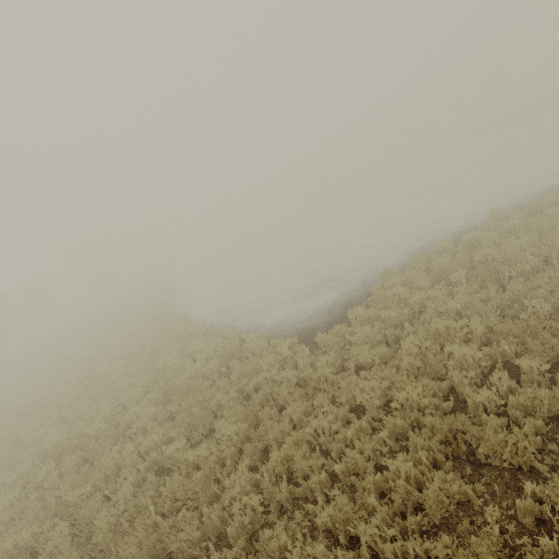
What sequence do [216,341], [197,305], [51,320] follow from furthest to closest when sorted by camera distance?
[51,320] > [197,305] > [216,341]

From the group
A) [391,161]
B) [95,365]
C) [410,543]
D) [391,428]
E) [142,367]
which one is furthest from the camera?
[391,161]

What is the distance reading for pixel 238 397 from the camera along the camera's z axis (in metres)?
8.46

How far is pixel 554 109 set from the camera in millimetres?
34861

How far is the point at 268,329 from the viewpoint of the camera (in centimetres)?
1189

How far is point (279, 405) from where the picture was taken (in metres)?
7.41

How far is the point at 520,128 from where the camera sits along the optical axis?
33.0m

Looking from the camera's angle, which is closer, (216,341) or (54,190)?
(216,341)

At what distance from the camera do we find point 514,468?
14.3 ft

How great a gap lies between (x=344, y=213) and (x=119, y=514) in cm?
2875

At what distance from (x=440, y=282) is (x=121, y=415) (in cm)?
1042

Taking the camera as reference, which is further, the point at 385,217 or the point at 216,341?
the point at 385,217

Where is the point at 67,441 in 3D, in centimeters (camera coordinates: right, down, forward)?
(-624, 475, 929)

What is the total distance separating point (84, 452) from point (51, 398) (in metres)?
5.64

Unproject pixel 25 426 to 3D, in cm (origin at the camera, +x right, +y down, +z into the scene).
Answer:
(-943, 544, 1170)

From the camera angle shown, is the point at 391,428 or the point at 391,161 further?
the point at 391,161

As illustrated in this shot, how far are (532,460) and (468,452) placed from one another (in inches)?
30.5

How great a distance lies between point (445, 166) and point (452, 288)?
27922 mm

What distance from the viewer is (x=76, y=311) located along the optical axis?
110 feet
